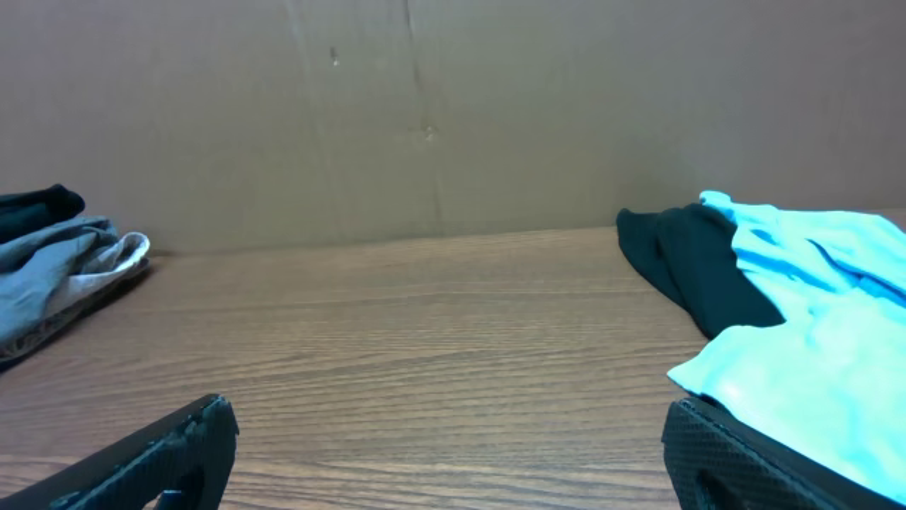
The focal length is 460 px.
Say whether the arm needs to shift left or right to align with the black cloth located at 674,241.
right
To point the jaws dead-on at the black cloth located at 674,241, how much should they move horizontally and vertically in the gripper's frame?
right by 23.2 centimeters, down by 11.5 centimeters
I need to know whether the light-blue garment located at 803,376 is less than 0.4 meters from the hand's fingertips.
yes
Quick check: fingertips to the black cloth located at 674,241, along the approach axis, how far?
36.8 centimeters
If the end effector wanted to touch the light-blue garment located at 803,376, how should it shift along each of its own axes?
right by 23.2 centimeters, down by 12.6 centimeters, forward by 16.8 centimeters
